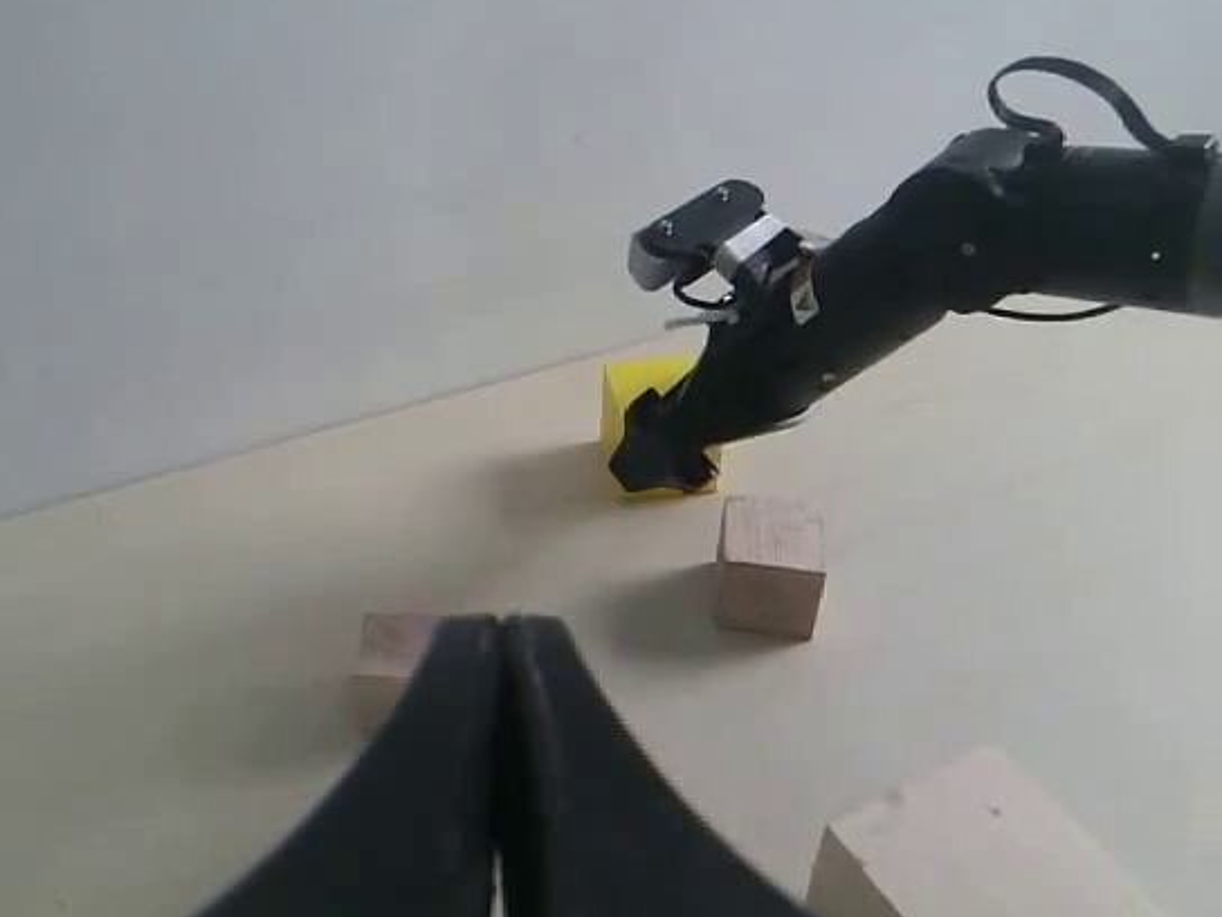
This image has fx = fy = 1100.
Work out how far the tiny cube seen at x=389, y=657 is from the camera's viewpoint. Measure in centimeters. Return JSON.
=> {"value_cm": 51.1}
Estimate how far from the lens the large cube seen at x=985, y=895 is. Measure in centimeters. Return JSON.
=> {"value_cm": 37.4}
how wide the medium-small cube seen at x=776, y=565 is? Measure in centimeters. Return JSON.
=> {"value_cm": 5.1}
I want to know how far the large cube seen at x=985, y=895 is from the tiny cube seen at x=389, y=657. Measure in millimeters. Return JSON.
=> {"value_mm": 258}
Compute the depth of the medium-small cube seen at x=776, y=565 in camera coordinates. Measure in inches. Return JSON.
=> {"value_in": 21.4}
